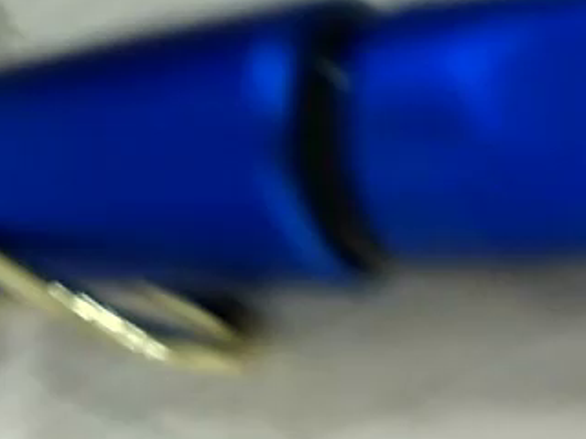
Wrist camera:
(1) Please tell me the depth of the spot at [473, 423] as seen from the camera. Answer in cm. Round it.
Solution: 4 cm
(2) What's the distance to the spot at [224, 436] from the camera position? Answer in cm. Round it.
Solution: 5 cm
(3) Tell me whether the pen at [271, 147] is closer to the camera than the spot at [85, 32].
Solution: yes
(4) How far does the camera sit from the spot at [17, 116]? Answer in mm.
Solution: 48 mm
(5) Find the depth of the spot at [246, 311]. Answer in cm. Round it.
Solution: 5 cm
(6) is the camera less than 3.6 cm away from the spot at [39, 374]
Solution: no
